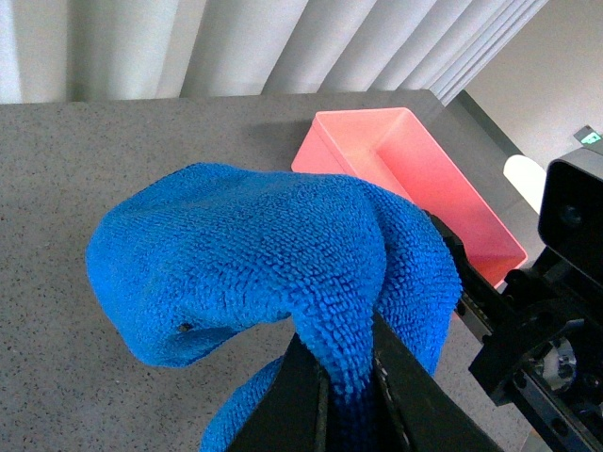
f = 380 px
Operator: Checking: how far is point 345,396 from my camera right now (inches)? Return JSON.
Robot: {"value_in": 2.7}
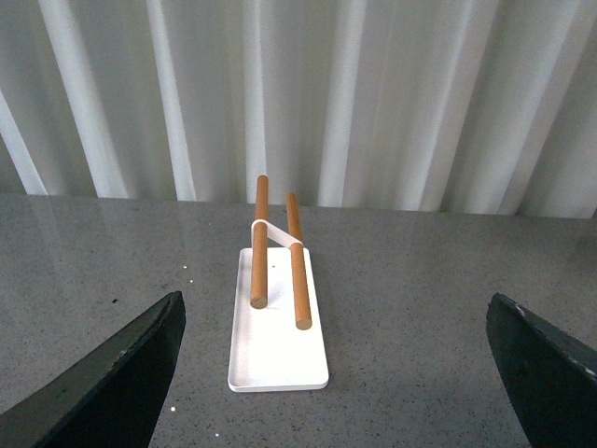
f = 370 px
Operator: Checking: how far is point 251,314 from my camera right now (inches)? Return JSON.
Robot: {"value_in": 18.6}
